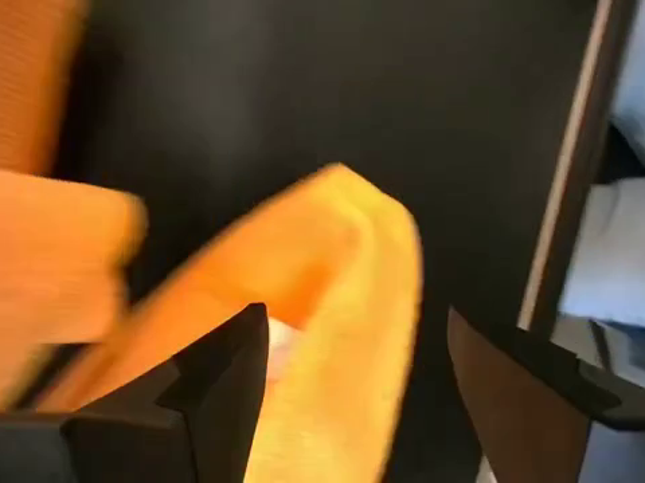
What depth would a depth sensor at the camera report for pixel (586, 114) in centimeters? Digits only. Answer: 22.3
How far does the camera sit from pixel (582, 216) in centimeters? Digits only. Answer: 23.3
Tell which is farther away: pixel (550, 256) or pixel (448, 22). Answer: pixel (550, 256)
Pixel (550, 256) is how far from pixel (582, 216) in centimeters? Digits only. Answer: 2.9
